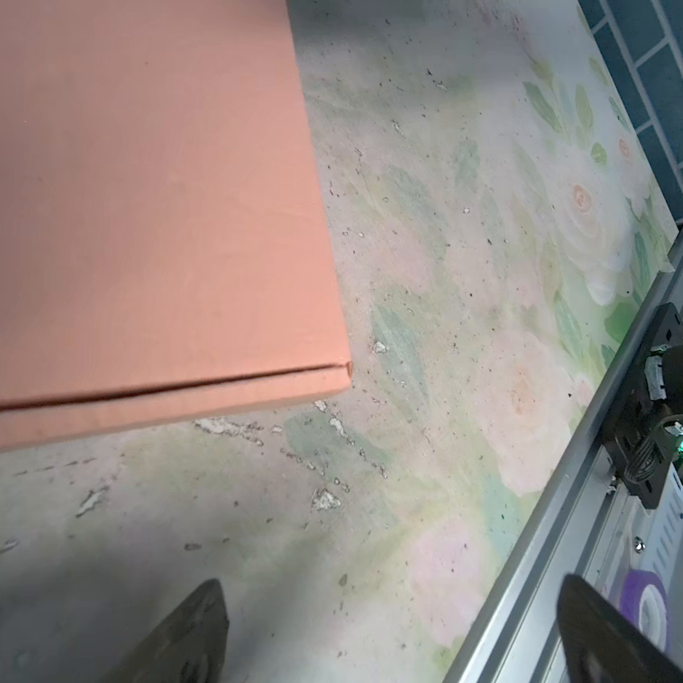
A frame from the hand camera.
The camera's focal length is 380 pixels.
1. Relative to my fingertips, how far to the side is the box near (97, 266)?
left: 68 mm
2. how far in front of the tool tip is the box, along the approach
31 mm
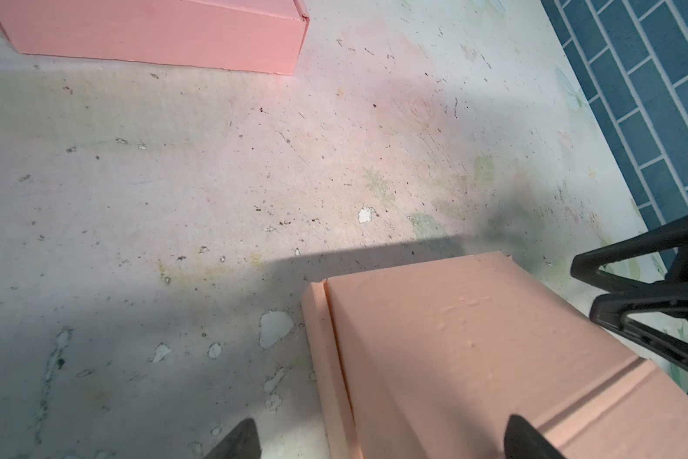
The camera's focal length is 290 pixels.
3. Relative to my fingertips, how far to the side is the pink box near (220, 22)?
left: 92 mm
4. how far in front of the tool tip is the pink box, along the approach
157 mm
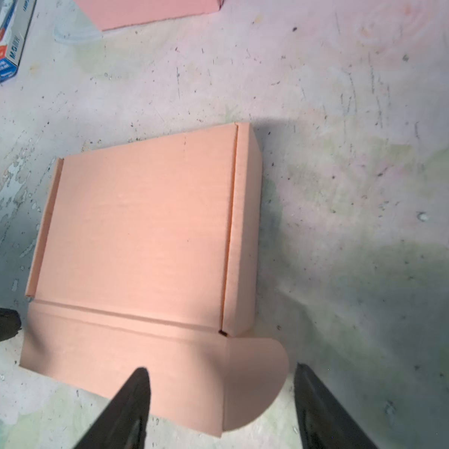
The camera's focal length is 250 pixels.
5. Relative to my fingertips, how far to the side is the box near (143, 273)?
left: 40 mm
6. how far in front of the tool tip is the box near (143, 273), along the approach
56 mm
